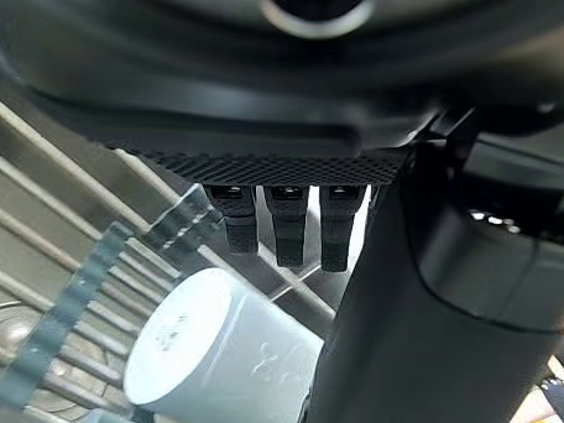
Q1. Find the depth of the surface at [363, 397]. Answer in centimetres. Reply in plain English.
A1. 6.6 centimeters, roughly.

Q2. Quick one: depth of the surface at [428, 82], in centimetres? Reply in plain English.
A2. It's roughly 4.5 centimeters from the lens.

Q3. Give me the depth of the surface at [175, 79]. Answer in centimetres. Reply in plain English.
A3. It's 4.9 centimeters away.

Q4. distance from camera to the surface at [238, 166], in centimetres? Reply in plain English.
A4. I'd say 8.2 centimeters.

Q5. Which one is closer up, the surface at [308, 81] or the surface at [359, 278]? Reply in plain English.
A5. It looks like the surface at [308, 81] is nearer.

Q6. What is the Euclidean distance between the surface at [175, 79] and the surface at [238, 166], in centimetres? Reply in plain English.
A6. ~3.4 centimeters

Q7. How far away from the viewer does the surface at [53, 109] sit, in centimetres? Reply in plain English.
A7. 5.7 centimeters.

